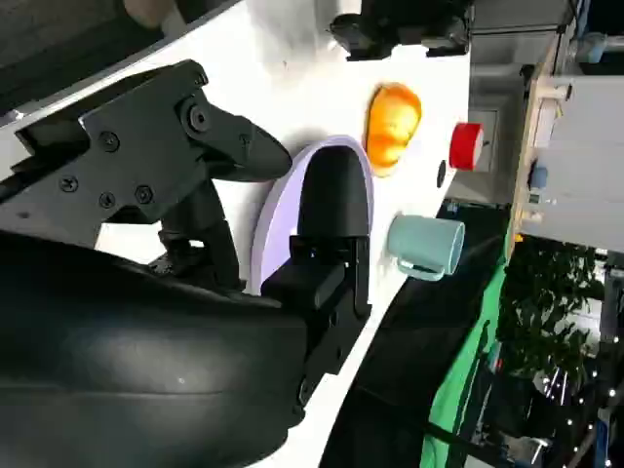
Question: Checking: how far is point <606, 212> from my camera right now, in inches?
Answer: The depth is 80.6 in.

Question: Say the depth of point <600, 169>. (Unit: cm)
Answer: The camera is 192.5 cm from point <600, 169>.

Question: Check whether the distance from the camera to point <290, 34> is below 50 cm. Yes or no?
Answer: Yes

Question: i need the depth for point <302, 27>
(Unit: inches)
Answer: I'd estimate 11.9 in.

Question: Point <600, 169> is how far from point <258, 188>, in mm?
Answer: The distance is about 2241 mm.

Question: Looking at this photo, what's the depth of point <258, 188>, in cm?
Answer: Point <258, 188> sits about 29.5 cm away.

